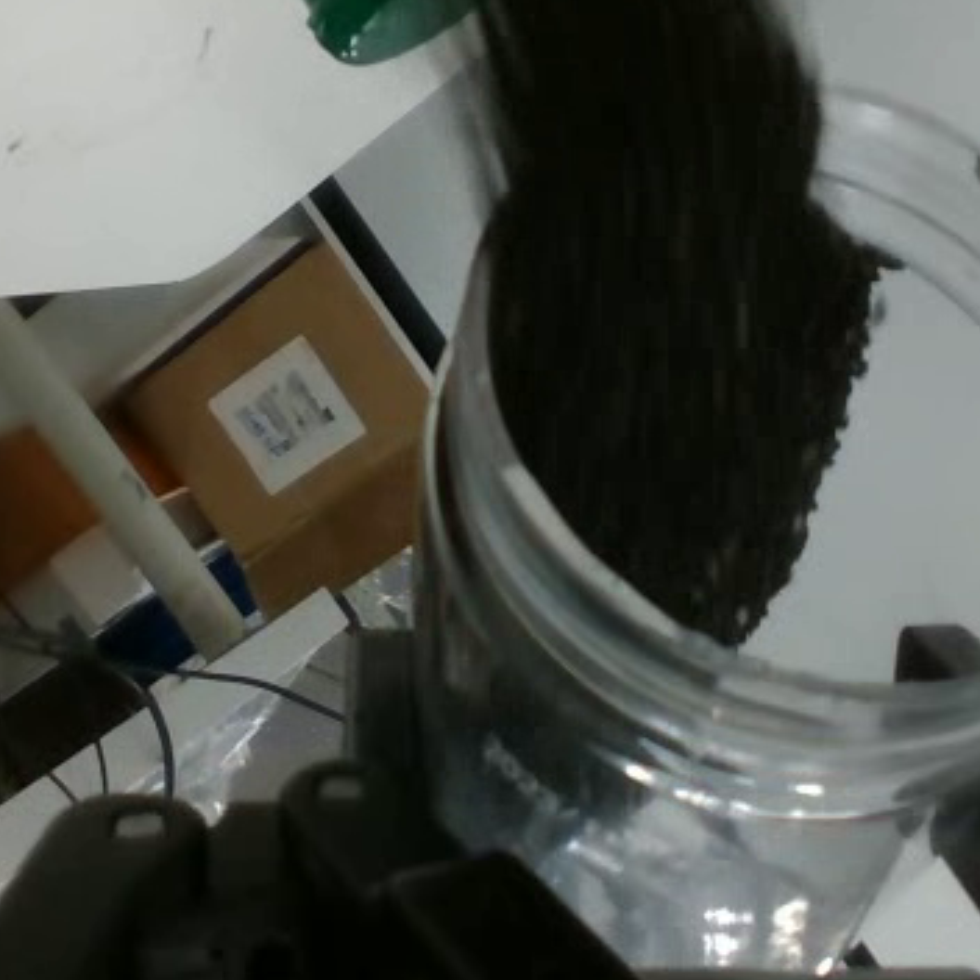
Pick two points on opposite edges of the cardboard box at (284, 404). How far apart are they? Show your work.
Physical size ~ 24.2 cm
Opposite edges: (221, 315), (391, 553)
Apparent size = sqrt((391 - 221)**2 + (553 - 315)**2) = 292 px
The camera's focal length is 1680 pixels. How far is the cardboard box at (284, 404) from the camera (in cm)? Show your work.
Depth = focal length * physical size / apparent size = 1680 * 24.2 / 292 = 139.2 cm
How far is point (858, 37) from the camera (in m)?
0.935
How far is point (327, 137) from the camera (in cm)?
73.2
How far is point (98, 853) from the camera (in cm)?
13.4
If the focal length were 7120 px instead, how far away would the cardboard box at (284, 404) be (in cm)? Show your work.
Depth = focal length * physical size / apparent size = 7120 * 24.2 / 292 = 590.1 cm
